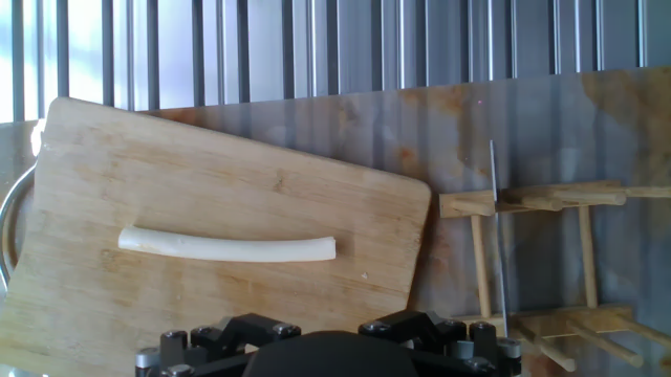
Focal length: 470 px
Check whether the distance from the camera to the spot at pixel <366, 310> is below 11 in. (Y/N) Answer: N
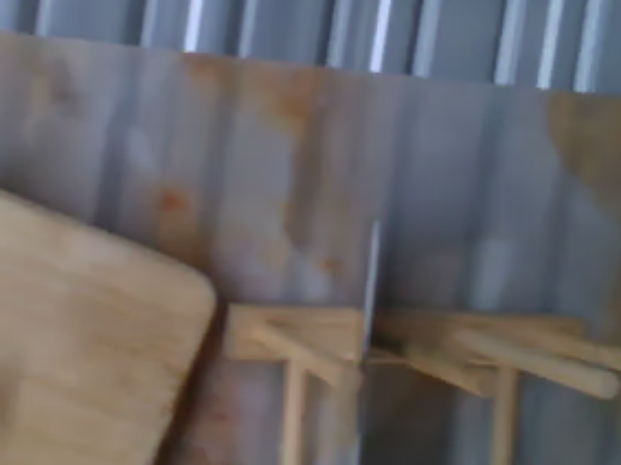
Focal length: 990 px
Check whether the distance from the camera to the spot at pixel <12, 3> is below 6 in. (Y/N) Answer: N
